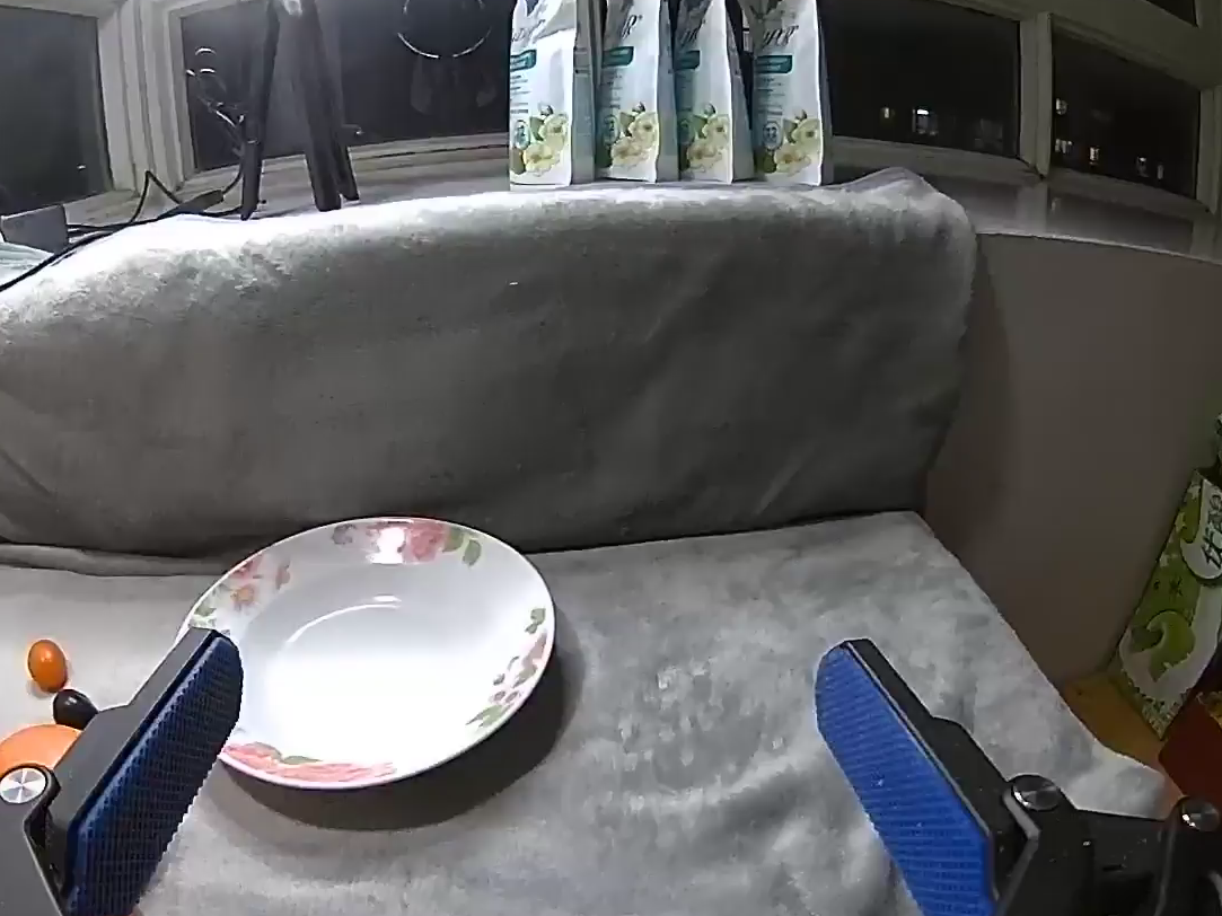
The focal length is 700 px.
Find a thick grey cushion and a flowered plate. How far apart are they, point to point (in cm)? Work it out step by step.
Thick grey cushion: at (609, 363), depth ≈ 35.5 cm
Flowered plate: at (390, 644), depth ≈ 33.0 cm
Offset across the image ≈ 17.8 cm
Depth offset = 35.5 - 33.0 = 2.5 cm
Straight-line distance = √(offset across the image² + depth offset²) = √(17.8² + 2.5²) = 18.0 cm
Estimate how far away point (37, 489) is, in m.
0.371
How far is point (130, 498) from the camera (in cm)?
37.2
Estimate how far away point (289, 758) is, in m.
0.248
